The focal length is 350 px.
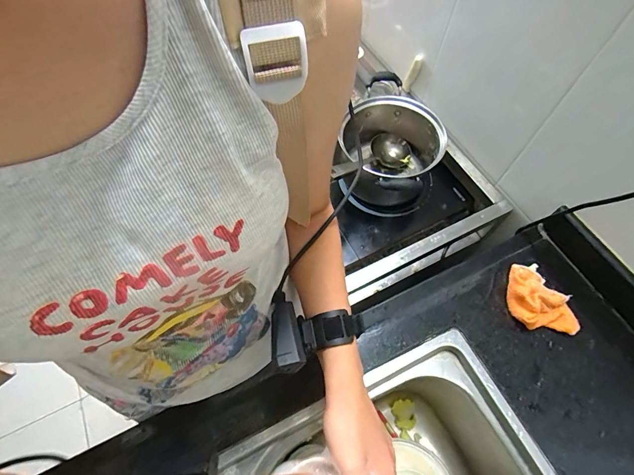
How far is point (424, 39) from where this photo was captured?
2.195 ft

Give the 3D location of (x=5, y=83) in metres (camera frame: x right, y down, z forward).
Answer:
(-0.128, -0.063, 0.142)

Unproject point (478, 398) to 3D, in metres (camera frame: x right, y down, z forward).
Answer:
(0.227, 0.227, 0.486)

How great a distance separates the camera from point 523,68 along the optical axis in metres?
0.54

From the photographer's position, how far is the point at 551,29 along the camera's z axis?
461mm

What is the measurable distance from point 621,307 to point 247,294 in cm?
54.6

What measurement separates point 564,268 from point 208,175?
607mm

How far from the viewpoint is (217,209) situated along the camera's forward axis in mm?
215

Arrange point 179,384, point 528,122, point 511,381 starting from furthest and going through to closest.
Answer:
point 528,122 → point 511,381 → point 179,384

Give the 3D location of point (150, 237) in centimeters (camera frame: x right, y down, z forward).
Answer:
(-9.8, 0.0, 20.3)

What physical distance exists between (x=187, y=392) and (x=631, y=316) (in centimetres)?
61.6

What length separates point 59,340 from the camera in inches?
8.30

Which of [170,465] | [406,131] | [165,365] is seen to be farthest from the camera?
[406,131]

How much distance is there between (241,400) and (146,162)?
1.312ft

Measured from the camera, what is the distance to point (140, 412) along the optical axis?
1.425 ft

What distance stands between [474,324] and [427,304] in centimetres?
7.3

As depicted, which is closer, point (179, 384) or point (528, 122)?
point (179, 384)

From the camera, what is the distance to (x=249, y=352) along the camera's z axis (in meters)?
0.40

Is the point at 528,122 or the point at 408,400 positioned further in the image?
the point at 408,400

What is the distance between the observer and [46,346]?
210 millimetres

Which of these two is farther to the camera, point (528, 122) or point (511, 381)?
point (528, 122)

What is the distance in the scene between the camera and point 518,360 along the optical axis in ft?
1.60

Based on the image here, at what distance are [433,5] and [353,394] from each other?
659mm
